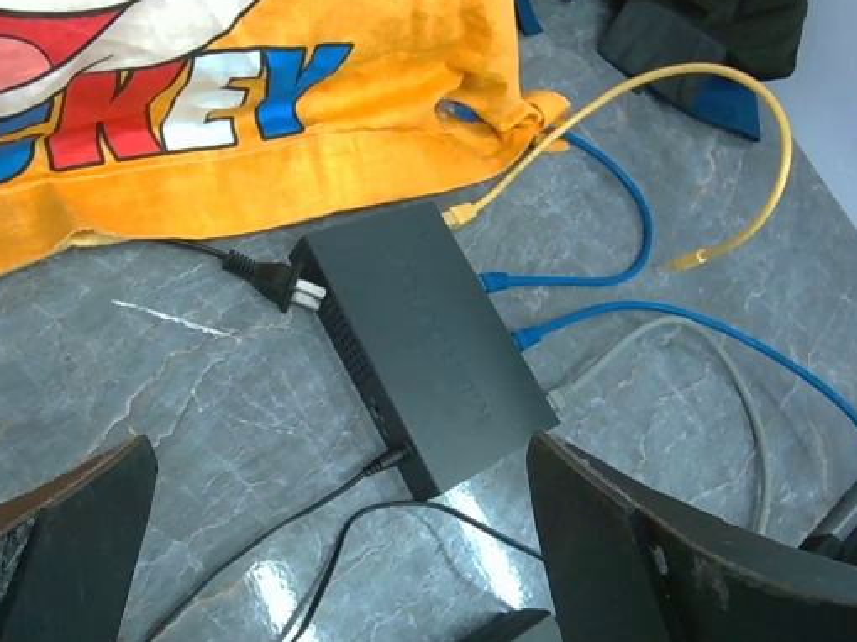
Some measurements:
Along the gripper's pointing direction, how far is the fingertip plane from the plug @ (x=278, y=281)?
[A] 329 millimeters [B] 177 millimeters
[B] 177 millimeters
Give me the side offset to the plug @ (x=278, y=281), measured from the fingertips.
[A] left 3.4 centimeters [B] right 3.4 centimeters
[A] left 3.4 centimeters
